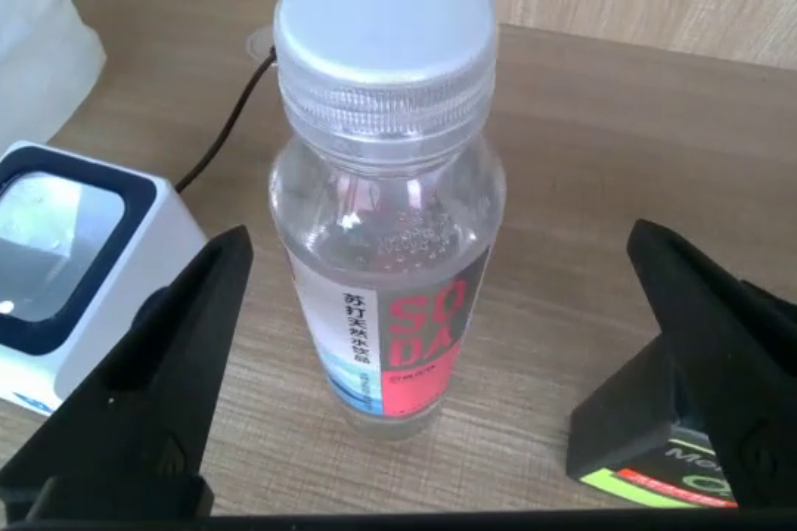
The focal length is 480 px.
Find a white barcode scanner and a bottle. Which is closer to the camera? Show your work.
White barcode scanner: pixel (71, 235), depth ~ 22.4 cm
Bottle: pixel (390, 186), depth ~ 9.8 cm
Compare the depths: 9.8 < 22.4
Closer to the camera: bottle
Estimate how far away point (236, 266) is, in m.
0.11
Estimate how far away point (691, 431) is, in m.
0.14
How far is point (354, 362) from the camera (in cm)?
14.9
